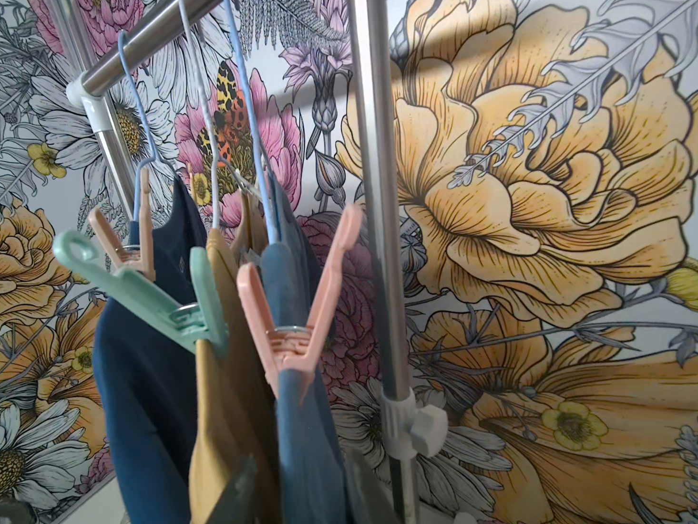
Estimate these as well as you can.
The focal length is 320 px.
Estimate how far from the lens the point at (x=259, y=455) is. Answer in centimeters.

roughly 10.1 cm

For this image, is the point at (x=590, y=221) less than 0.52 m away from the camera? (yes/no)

yes

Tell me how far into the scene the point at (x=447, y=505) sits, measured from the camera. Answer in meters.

roughly 0.563 m

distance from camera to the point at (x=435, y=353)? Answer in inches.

roughly 18.7 in

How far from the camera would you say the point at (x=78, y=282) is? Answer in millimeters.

roughly 622 mm

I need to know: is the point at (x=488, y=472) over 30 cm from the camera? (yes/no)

yes

